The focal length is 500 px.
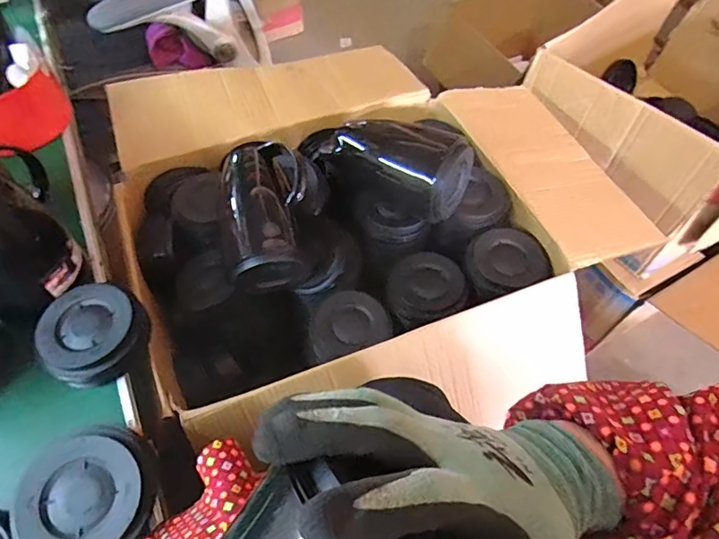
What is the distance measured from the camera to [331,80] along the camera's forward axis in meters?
1.01

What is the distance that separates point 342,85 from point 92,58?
70.6 centimetres

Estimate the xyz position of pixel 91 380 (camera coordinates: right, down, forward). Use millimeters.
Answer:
(-322, 133, 599)

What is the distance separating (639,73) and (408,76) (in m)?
0.88

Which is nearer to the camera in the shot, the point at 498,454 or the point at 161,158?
the point at 498,454

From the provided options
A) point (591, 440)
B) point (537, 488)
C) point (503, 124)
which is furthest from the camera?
point (503, 124)

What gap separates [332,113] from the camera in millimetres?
919

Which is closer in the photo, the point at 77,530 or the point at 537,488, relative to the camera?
the point at 537,488

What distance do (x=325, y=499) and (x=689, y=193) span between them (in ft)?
3.36

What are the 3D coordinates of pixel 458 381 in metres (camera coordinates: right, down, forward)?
(0.142, 0.160, 0.713)

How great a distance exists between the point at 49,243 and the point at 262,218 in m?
0.26

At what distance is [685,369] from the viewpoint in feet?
4.84

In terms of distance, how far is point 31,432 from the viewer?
574 mm

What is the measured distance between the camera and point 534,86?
1079 millimetres

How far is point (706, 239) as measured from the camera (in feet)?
4.81

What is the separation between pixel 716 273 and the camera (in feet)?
4.47

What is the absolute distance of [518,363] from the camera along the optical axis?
0.72 metres

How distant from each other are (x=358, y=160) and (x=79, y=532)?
59.4 cm

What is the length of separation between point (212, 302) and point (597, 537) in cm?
61.8

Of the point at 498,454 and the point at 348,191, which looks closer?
the point at 498,454

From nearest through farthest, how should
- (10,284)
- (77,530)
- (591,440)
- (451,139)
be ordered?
(591,440), (77,530), (10,284), (451,139)

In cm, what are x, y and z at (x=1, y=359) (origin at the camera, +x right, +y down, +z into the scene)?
(-43.1, 10.8, 60.0)

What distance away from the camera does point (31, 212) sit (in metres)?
0.58
